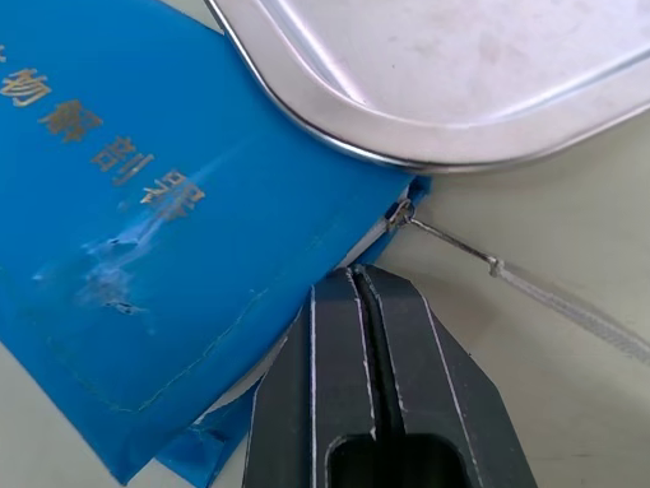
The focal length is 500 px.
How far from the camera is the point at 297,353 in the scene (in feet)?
0.227

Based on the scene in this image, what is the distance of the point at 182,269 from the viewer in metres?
0.092

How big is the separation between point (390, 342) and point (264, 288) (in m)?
0.031

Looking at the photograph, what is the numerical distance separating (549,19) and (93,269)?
0.389ft

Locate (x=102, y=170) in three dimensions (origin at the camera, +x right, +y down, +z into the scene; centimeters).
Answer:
(-4.8, -1.6, 10.4)

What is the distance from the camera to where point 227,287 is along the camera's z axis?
0.297 ft

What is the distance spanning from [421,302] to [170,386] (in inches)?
1.77

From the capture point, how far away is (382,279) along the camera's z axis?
8.6 centimetres

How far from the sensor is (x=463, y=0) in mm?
125

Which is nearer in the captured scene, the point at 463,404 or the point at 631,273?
the point at 463,404

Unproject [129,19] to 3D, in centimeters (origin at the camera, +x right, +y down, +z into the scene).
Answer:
(-5.2, -6.0, 12.9)

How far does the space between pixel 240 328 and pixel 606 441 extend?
0.069 meters

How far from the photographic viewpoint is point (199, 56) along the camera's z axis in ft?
0.390

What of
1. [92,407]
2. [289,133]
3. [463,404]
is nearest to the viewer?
[463,404]

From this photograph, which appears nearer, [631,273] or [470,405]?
[470,405]

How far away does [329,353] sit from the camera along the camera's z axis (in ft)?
0.219

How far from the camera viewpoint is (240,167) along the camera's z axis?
4.04 inches

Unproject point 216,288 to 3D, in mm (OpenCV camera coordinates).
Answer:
(-20, 8, 91)

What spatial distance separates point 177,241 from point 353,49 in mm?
63

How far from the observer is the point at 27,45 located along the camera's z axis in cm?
12.6

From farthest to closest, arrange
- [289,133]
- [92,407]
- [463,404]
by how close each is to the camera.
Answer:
[289,133] > [92,407] > [463,404]

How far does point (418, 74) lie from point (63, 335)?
3.63 inches

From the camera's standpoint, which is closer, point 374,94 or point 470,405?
point 470,405
